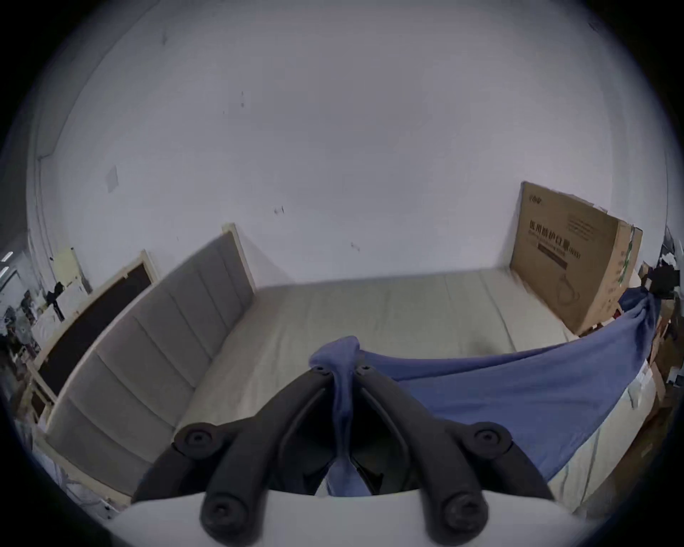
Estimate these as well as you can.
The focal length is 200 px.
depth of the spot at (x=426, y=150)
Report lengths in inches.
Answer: Maybe 28.2 inches.
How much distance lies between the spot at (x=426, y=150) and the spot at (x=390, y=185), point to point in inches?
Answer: 9.0 inches
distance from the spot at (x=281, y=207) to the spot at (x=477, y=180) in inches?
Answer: Best guess: 37.0 inches.
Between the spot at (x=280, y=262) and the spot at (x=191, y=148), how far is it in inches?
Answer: Approximately 31.1 inches.
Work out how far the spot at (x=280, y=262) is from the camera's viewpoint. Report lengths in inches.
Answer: 39.9 inches or so.
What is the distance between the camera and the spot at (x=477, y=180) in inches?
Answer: That's 29.6 inches.
